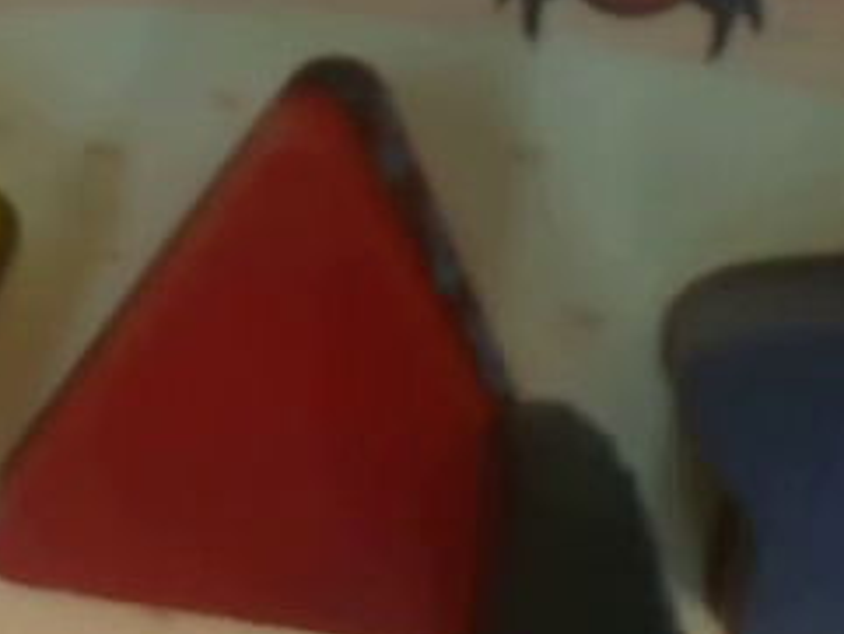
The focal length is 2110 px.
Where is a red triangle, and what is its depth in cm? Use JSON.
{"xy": [271, 443], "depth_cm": 12.9}
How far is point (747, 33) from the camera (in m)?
0.123
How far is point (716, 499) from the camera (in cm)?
13.0
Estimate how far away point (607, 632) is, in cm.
8.6
